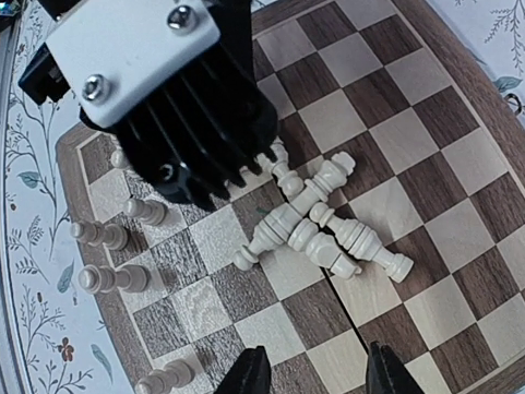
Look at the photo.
<question>Left or right: which way must the jaws travel to line up with the board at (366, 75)?</question>
<answer>right</answer>
<question>How far to the side of the end effector does the pawn at (176, 373) lie?</question>
<answer>75 mm left</answer>
<question>Relative to the claw's center line in the wrist camera, how far up or down is the pawn at (176, 373)?</question>
<answer>88 mm down</answer>
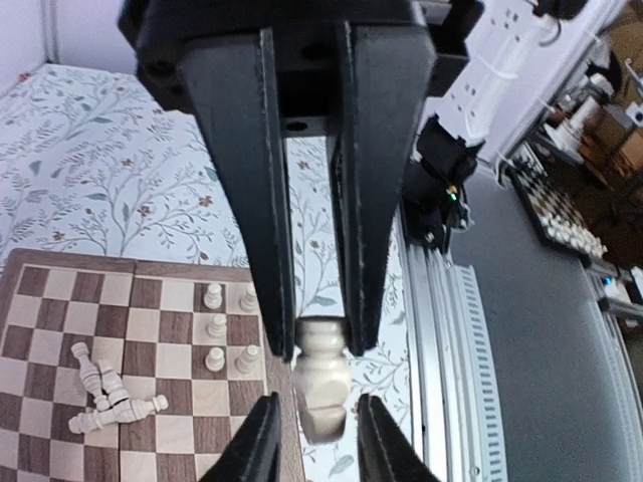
<question>Left or right: which way must the jaws travel to line up with the pawn at (213, 298)?</question>
<answer>left</answer>
<question>How far to the side of the end effector does the board at (139, 315) lie?</question>
<answer>156 mm left</answer>
